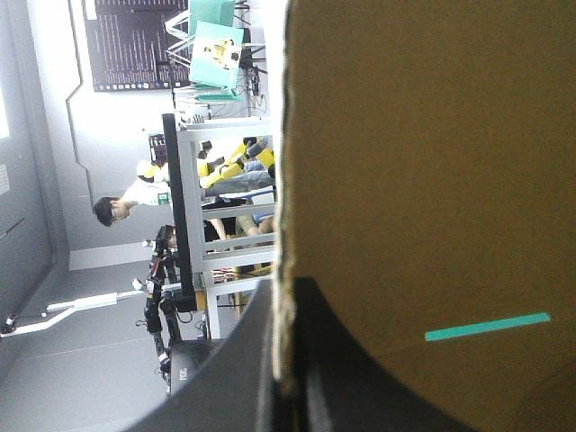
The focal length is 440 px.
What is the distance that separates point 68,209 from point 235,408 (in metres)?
6.235

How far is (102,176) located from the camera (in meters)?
5.647

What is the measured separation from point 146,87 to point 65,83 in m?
0.936

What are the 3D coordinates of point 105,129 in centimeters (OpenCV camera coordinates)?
(-221.7, -80.2, 555.5)

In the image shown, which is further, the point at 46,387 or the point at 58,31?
the point at 58,31

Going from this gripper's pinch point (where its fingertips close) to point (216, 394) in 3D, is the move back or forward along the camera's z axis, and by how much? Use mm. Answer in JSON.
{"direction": "back", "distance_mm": 53}

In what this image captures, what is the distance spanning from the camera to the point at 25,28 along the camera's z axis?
5.196m

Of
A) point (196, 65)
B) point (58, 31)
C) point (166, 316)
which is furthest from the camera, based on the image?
point (58, 31)

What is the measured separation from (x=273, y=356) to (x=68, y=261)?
6388 millimetres

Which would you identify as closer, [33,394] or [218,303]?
[218,303]

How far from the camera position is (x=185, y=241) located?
1.981m

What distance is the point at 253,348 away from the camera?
3.22 inches

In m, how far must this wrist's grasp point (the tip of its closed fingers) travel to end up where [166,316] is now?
2.078

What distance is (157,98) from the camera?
18.331 feet

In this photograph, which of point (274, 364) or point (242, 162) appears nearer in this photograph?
point (274, 364)

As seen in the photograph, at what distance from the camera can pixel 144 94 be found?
18.231 ft

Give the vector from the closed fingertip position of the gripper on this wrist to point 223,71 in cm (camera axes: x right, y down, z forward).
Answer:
(-45.9, -94.9, 322.6)

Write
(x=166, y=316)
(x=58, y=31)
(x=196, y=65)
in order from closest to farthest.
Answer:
(x=166, y=316)
(x=196, y=65)
(x=58, y=31)

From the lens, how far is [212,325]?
2122 millimetres

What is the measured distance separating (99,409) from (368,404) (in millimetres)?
4130

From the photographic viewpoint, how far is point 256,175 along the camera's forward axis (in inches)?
137.80

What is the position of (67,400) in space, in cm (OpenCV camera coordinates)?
(-176.7, 168.7, 367.1)

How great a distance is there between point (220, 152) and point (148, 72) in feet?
8.543

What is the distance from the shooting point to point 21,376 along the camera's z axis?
3985mm

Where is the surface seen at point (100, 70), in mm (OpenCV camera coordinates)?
(-2226, -1490, 5426)

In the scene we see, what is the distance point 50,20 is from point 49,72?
59.7 cm

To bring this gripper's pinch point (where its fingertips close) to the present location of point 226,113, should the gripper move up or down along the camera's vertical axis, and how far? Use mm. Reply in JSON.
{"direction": "up", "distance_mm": 1033}
